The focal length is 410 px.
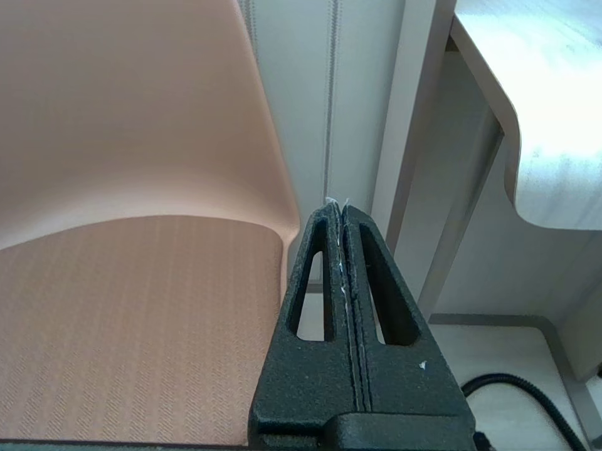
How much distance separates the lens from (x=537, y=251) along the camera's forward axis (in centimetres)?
85.6

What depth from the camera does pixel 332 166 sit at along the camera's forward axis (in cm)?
75.5

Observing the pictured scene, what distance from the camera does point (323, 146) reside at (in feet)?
2.380

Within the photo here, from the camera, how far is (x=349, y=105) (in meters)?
0.666

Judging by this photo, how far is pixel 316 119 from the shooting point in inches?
27.10

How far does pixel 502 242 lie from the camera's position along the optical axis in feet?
2.771

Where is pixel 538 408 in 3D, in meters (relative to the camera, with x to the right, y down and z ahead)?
(0.516, 0.396, 0.871)

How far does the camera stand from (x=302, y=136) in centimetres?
71.2

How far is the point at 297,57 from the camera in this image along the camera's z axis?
609 mm

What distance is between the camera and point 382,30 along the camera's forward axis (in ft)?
1.888
